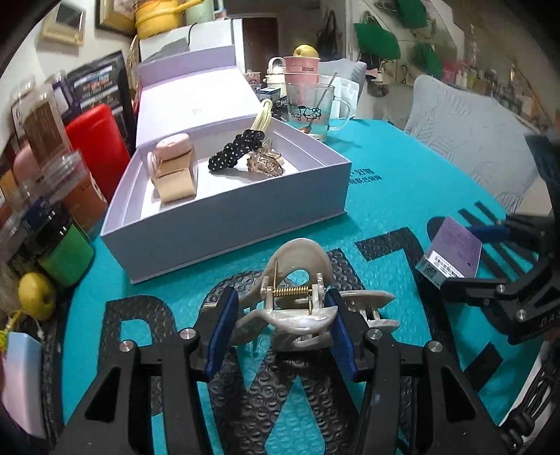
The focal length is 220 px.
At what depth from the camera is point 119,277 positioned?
16.4 centimetres

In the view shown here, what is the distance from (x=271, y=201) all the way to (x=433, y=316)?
0.526 feet

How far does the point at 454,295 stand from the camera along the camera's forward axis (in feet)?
0.350

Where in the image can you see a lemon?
(35,296)

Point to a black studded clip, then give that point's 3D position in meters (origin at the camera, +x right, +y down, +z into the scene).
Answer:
[236, 154], at (-0.053, -0.104, 0.254)

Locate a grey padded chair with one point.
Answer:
[466,140]

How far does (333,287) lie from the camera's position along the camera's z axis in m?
0.155

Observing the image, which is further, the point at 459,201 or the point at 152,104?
the point at 152,104

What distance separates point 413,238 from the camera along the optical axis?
0.610 ft

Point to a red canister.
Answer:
(95, 147)

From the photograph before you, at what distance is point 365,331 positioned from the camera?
0.243ft

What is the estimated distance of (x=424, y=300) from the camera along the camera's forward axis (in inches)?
5.43

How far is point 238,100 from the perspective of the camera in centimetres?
32.1

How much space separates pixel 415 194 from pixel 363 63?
1.764 feet

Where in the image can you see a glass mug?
(312,109)

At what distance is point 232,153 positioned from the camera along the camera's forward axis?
253 millimetres

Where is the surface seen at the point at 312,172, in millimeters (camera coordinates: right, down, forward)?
(27, -52, 166)

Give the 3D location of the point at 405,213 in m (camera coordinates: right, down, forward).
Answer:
(0.144, -0.026, 0.213)

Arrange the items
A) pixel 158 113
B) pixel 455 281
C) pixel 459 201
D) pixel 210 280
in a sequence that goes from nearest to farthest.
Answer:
pixel 455 281 → pixel 210 280 → pixel 459 201 → pixel 158 113

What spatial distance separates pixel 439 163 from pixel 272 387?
442mm

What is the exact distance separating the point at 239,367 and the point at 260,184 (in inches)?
4.95

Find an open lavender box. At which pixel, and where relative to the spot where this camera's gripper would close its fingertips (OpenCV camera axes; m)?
(228, 224), offset (-0.039, -0.044, 0.033)

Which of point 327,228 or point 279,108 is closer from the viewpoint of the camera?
point 327,228
